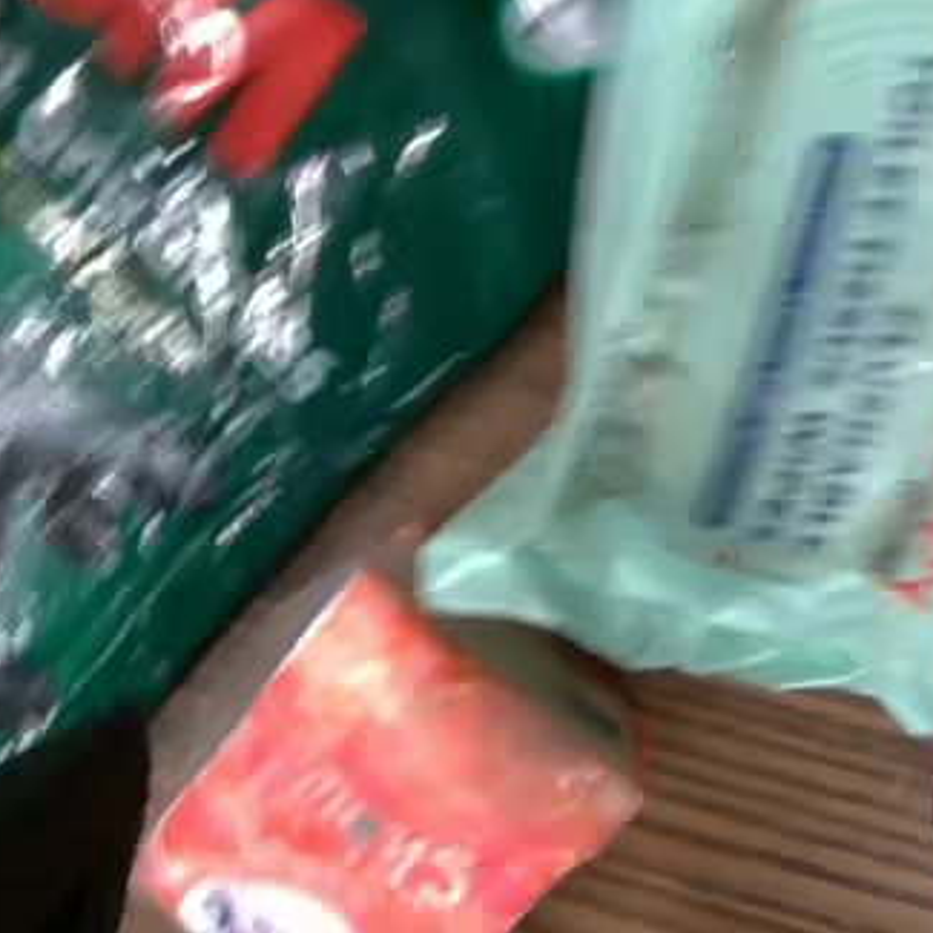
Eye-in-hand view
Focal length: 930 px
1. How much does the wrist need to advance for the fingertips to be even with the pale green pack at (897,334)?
Roughly 3.2 centimeters
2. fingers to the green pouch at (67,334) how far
Roughly 10.6 centimeters
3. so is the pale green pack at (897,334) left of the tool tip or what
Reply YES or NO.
NO
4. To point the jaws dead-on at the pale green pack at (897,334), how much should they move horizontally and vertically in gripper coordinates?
Right 4.2 centimeters; up 3.4 centimeters
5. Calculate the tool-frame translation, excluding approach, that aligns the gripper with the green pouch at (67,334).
Left 7.7 centimeters; up 2.1 centimeters
